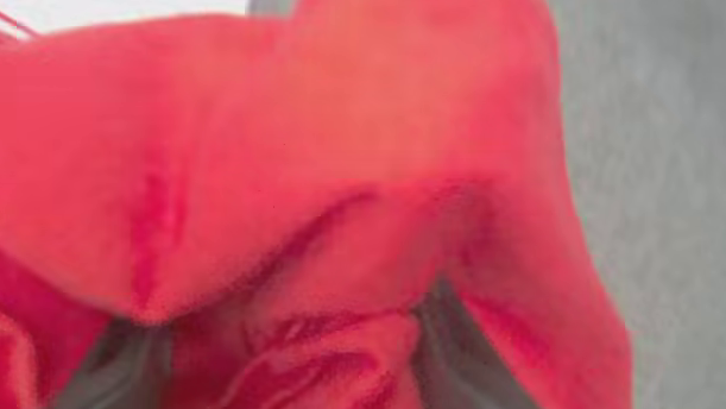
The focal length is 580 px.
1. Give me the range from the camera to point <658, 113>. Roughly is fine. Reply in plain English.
The range from the camera to point <658, 113> is 21 cm.
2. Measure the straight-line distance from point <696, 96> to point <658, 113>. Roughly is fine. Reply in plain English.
The distance of point <696, 96> from point <658, 113> is about 2 cm.
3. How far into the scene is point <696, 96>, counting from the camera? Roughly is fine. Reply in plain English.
Measured from the camera, point <696, 96> is 22 cm away.
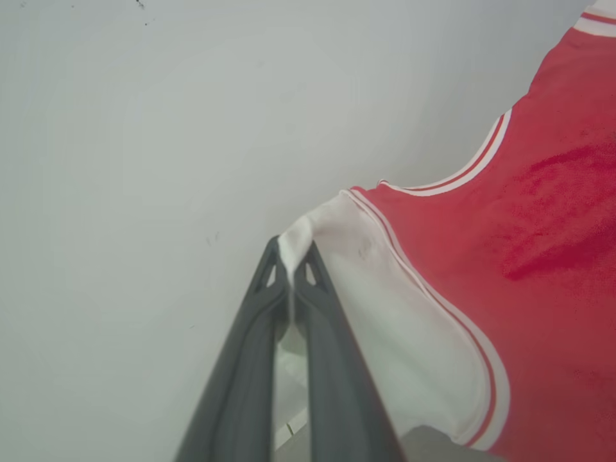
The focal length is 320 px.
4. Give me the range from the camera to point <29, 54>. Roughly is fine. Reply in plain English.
The range from the camera to point <29, 54> is 27 cm.
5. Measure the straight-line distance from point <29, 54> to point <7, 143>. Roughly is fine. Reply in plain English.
The distance of point <29, 54> from point <7, 143> is about 9 cm.
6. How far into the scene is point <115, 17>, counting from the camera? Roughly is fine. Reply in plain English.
Measured from the camera, point <115, 17> is 28 cm away.
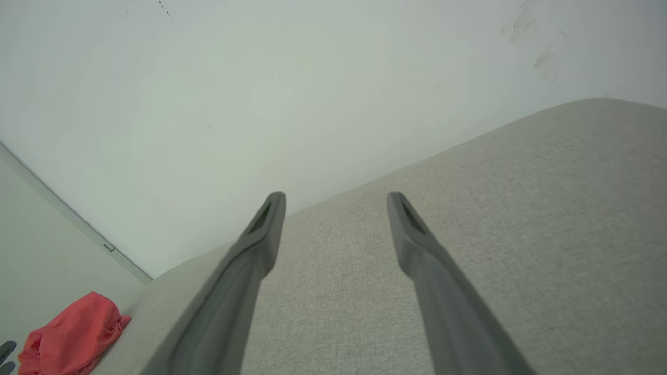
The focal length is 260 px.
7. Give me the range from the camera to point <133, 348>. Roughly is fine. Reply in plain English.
The range from the camera to point <133, 348> is 41 cm.
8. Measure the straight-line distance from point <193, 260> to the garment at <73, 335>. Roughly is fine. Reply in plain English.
The distance of point <193, 260> from the garment at <73, 335> is about 25 cm.
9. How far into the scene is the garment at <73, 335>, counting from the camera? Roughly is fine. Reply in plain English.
Measured from the camera, the garment at <73, 335> is 44 cm away.
